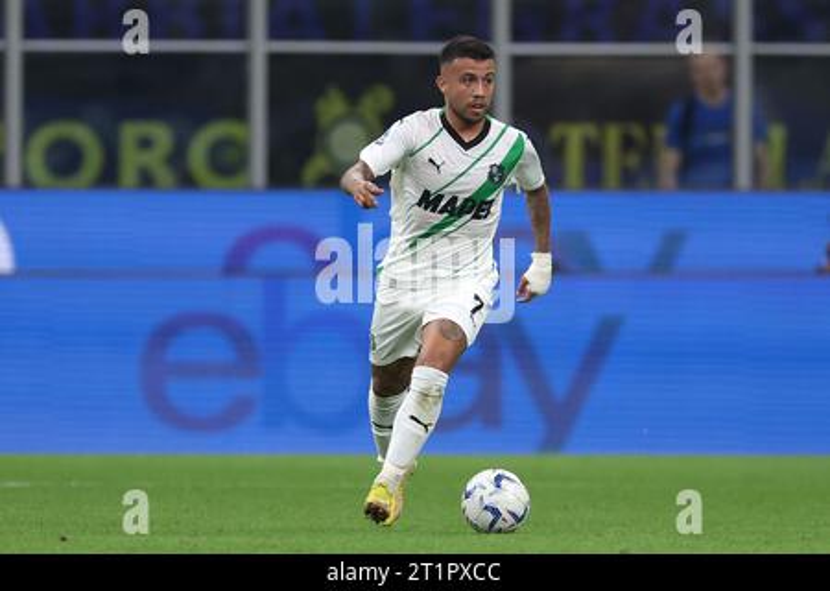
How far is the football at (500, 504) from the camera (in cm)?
1122.7
